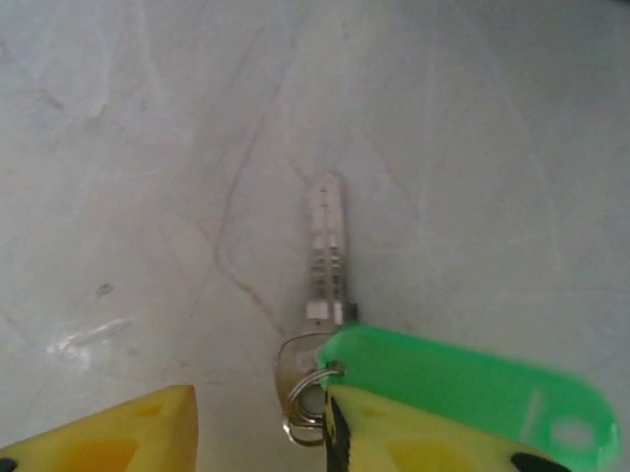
Q: If the picture stays fixed, which way must the frame move to put the bright green plastic tag @ (459, 385) in the centre, left or right?
A: right
Q: For someone standing across from the camera and looking straight back at it, is the bright green plastic tag @ (459, 385) to the right or left of the keys @ (326, 246)?
A: left
